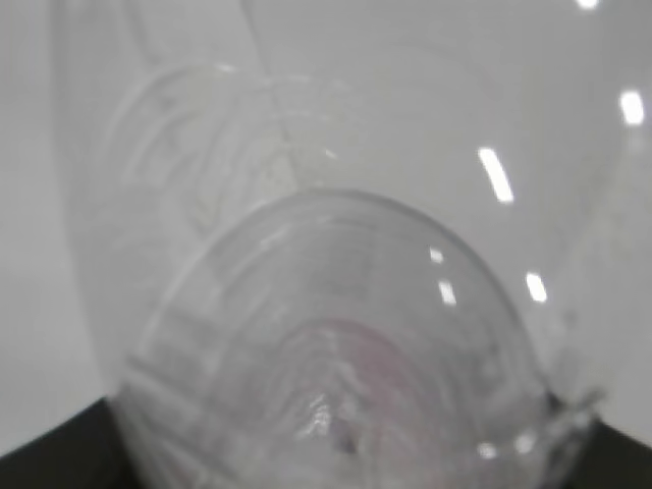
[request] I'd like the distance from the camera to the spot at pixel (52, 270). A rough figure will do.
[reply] approx. 41 cm
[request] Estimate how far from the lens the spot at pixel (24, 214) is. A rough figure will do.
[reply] approx. 39 cm
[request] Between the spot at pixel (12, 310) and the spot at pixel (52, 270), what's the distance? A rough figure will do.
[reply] approx. 4 cm
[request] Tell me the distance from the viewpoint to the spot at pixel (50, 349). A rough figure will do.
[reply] approx. 41 cm
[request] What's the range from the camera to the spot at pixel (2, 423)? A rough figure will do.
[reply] approx. 37 cm
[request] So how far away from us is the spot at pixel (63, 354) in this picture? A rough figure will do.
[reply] approx. 42 cm
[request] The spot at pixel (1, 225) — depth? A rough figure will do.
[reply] approx. 38 cm
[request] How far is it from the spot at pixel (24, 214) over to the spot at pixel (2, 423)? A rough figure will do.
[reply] approx. 16 cm
